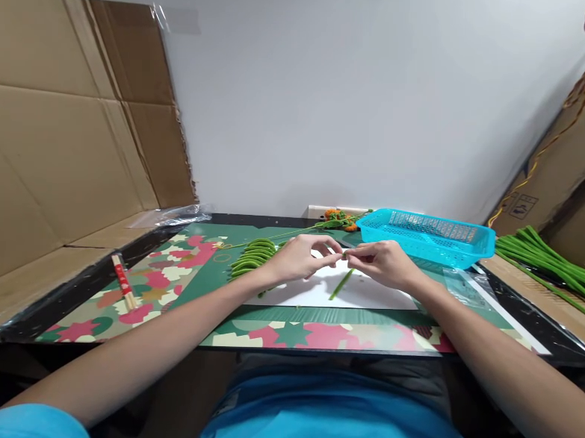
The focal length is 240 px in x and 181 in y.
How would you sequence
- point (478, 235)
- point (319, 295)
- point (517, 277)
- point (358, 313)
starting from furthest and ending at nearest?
point (478, 235), point (517, 277), point (319, 295), point (358, 313)

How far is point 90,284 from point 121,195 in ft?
1.15

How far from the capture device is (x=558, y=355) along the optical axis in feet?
0.85

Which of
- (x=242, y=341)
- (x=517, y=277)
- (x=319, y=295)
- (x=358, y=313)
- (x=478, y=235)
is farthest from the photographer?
(x=478, y=235)

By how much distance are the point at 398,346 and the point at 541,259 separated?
44.2 centimetres

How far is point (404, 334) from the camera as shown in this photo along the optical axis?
291 mm

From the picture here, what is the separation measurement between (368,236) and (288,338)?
0.36 meters

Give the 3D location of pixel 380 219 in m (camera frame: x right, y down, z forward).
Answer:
(0.257, 0.001, 0.671)

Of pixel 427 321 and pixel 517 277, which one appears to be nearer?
pixel 427 321

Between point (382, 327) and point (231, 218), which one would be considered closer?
point (382, 327)

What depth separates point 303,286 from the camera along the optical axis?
39.6 centimetres

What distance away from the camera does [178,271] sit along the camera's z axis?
17.21 inches

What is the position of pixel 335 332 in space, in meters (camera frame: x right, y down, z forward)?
(0.057, 0.199, 0.297)

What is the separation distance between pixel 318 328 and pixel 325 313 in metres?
0.03

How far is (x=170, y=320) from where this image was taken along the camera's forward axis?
26.1 cm

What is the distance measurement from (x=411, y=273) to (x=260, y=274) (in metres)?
0.21

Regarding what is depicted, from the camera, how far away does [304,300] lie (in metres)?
0.36

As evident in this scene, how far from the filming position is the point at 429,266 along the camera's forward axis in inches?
18.23

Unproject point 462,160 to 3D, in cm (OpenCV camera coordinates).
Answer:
(46.9, -21.3, 62.7)

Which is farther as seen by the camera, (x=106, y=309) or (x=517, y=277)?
(x=517, y=277)

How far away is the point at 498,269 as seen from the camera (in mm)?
445

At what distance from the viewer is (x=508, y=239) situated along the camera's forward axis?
20.91 inches

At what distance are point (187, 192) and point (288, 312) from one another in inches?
21.36
